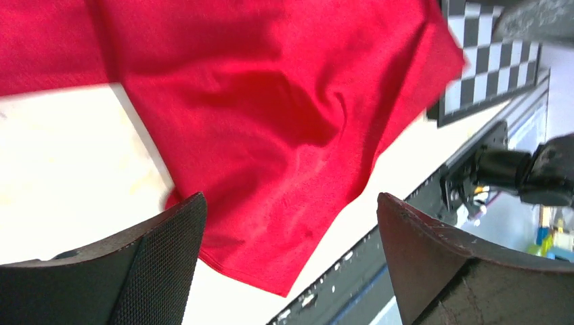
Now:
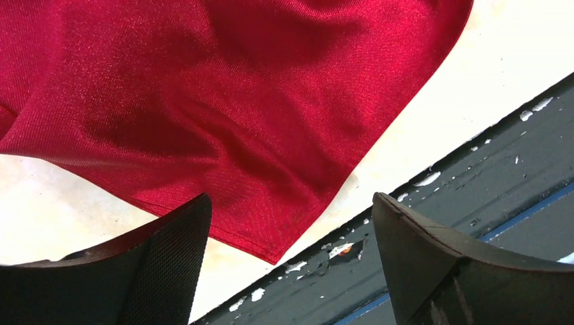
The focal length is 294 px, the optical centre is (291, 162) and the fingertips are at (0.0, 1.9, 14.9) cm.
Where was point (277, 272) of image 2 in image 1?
[274, 320]
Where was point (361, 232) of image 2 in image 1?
[318, 288]
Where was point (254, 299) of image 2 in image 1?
out of view
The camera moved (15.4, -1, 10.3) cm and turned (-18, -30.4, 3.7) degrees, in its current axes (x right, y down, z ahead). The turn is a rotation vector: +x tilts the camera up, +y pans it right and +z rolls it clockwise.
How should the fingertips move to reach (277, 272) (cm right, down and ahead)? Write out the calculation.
Same point in image 1: (274, 320)
Lens distortion: small
Without the rotation = (274, 320) rotated by (18, 30.4, -3.7) degrees = (443, 221)
Parallax in x = 443 - 277 = 166 px
Pixels from centre = 443 - 291 = 152 px
Depth = (focal length * move right - pixels from centre * move ahead) / parallax = (294 * 15.4 - 152 * 10.3) / 166 = (4527.6 - 1565.6) / 166 = 2962 / 166 = 17.8 cm
Right of the camera = (x - centre x) * depth / focal length = (277 - 291) * 17.8 / 294 = -0.8 cm
Down from the camera = (y - centre y) * depth / focal length = (272 - 162) * 17.8 / 294 = 6.7 cm
From the fingertips = (right, down, depth) - fingertips = (-0.8, 6.7, 17.8) - (0.0, 1.9, 14.9) = (-0.8, 4.8, 2.9) cm
Between the fingers? no
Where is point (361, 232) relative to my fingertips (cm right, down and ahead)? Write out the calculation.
Same point in image 1: (318, 288)
Lens distortion: small
Without the rotation = (318, 288) rotated by (18, 30.4, -3.7) degrees = (499, 194)
Parallax in x = 499 - 361 = 138 px
Pixels from centre = 499 - 291 = 208 px
Depth = (focal length * move right - pixels from centre * move ahead) / parallax = (294 * 15.4 - 208 * 10.3) / 138 = (4527.6 - 2142.4) / 138 = 2385.2 / 138 = 17.3 cm
Right of the camera = (x - centre x) * depth / focal length = (361 - 291) * 17.3 / 294 = 4.1 cm
Down from the camera = (y - centre y) * depth / focal length = (232 - 162) * 17.3 / 294 = 4.1 cm
From the fingertips = (right, down, depth) - fingertips = (4.1, 4.1, 17.3) - (0.0, 1.9, 14.9) = (4.1, 2.2, 2.4) cm
Between the fingers? no
